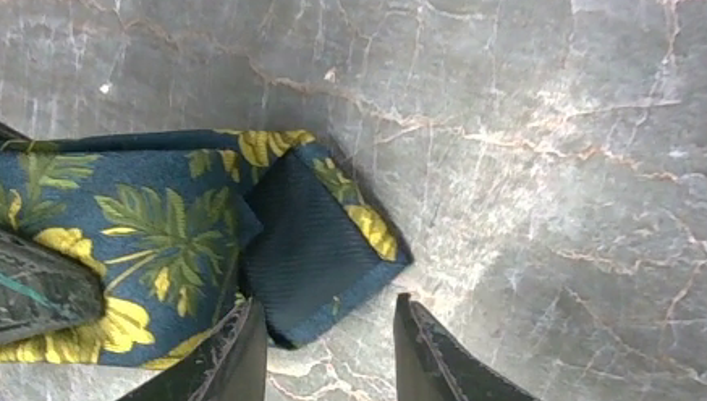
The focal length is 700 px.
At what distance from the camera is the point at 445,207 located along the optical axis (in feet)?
0.66

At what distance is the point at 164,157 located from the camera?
17.2 centimetres

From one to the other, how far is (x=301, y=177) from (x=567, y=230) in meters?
0.08

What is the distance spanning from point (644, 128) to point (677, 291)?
0.04 meters

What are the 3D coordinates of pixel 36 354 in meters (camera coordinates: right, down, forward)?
(-0.079, 0.039, 0.170)

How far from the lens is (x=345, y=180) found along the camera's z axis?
0.689ft

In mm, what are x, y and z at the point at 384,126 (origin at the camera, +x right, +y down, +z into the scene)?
(9, -22, 212)

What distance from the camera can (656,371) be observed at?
0.17m

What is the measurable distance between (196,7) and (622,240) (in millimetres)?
164

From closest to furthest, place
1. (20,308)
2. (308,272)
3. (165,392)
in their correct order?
(165,392) < (20,308) < (308,272)

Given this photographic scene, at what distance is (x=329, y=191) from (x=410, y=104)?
0.04 m

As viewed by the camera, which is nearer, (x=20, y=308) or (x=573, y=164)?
(x=20, y=308)

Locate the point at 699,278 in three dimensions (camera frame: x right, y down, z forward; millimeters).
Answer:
(83, 19, 168)

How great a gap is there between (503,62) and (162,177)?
3.77 inches

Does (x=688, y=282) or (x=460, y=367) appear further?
(x=688, y=282)

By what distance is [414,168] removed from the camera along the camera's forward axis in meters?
0.21

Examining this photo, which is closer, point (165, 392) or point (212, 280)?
point (165, 392)

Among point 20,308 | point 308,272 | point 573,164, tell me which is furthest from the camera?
point 308,272

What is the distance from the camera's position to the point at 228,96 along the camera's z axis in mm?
243

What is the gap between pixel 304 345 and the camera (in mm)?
221

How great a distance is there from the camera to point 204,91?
249 millimetres

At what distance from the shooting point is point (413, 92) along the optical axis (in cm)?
20.7
